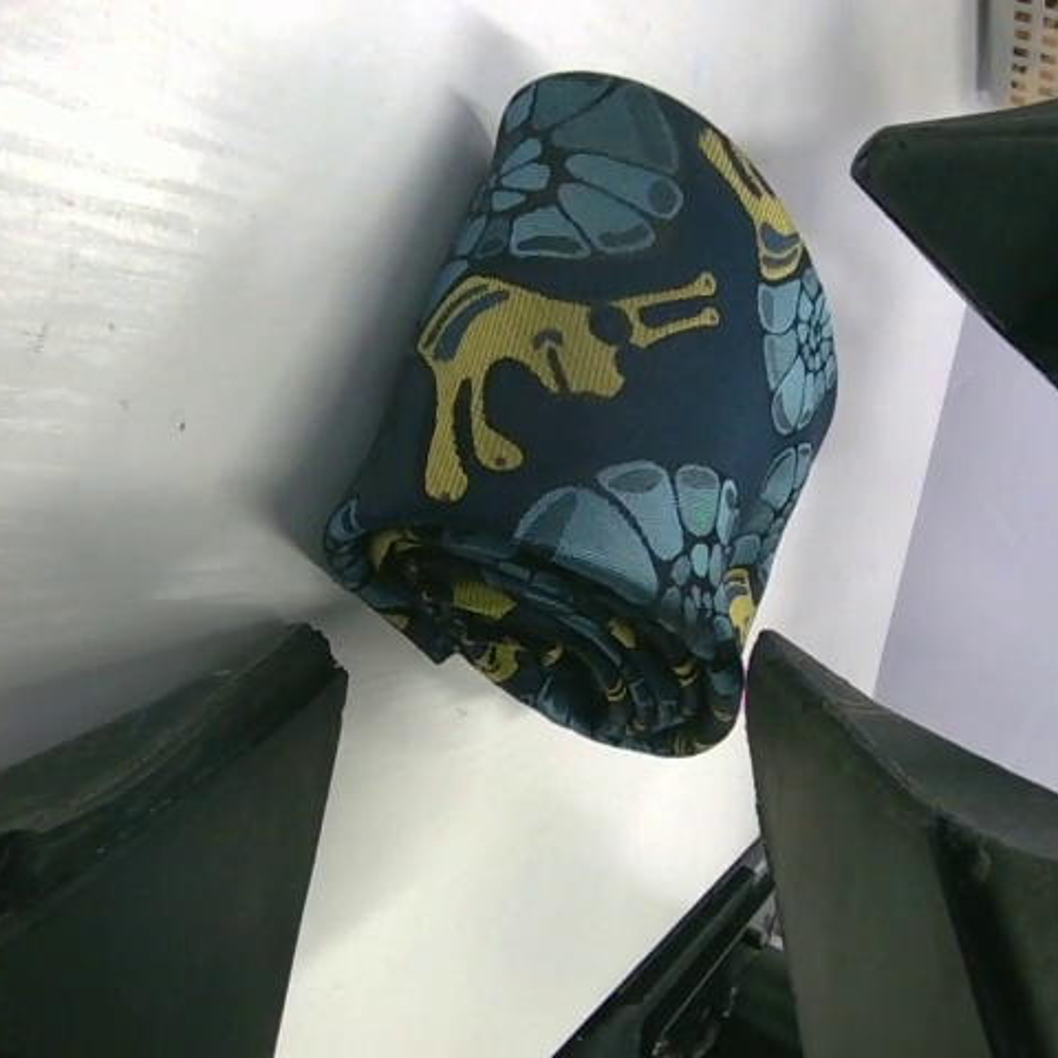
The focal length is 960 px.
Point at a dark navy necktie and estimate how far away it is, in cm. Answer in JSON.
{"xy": [558, 519], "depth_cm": 11.6}
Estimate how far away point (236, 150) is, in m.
0.120
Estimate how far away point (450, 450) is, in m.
0.120
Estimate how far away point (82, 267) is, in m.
0.106
